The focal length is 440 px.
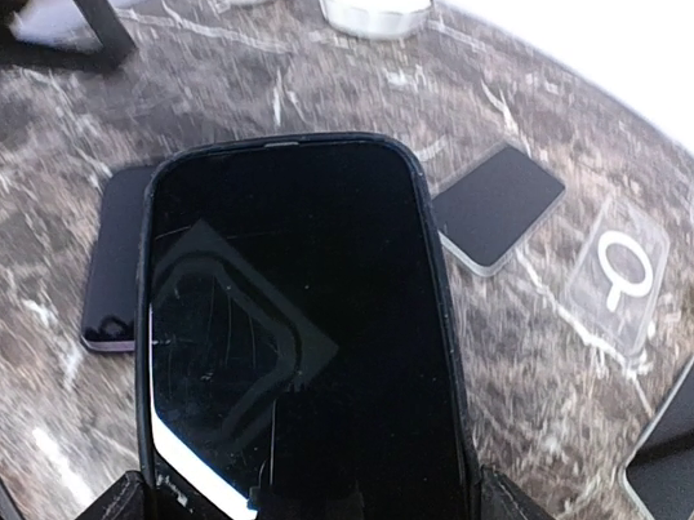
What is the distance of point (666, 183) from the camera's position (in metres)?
0.39

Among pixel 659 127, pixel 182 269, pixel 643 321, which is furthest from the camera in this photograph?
pixel 659 127

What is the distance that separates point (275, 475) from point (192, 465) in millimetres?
16

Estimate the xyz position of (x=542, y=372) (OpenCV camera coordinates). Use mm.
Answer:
(125, 70, 256)

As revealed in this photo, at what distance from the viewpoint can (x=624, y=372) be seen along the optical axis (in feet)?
0.86

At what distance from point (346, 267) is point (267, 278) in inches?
0.66

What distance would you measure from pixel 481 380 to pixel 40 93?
488 mm

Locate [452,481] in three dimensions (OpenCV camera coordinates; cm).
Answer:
(2.1, 4.2, 7.6)

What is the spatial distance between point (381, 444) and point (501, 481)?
0.03 metres

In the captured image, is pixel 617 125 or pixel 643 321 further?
pixel 617 125

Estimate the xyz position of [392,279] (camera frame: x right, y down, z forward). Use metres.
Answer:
(0.010, 0.004, 0.093)

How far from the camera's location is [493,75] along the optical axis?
0.45m

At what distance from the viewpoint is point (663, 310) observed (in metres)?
0.30

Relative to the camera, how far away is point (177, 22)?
0.46 meters

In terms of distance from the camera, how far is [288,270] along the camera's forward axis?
0.09m

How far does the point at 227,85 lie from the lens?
38.5 centimetres

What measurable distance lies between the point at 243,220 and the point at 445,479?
7.0cm

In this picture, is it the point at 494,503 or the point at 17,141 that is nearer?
the point at 494,503

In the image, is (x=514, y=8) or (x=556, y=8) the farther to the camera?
(x=514, y=8)

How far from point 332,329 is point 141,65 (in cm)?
43.7

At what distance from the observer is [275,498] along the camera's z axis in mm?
73

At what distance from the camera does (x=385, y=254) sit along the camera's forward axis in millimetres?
95

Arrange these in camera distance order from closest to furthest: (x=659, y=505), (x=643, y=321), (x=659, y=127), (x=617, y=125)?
(x=659, y=505)
(x=643, y=321)
(x=617, y=125)
(x=659, y=127)
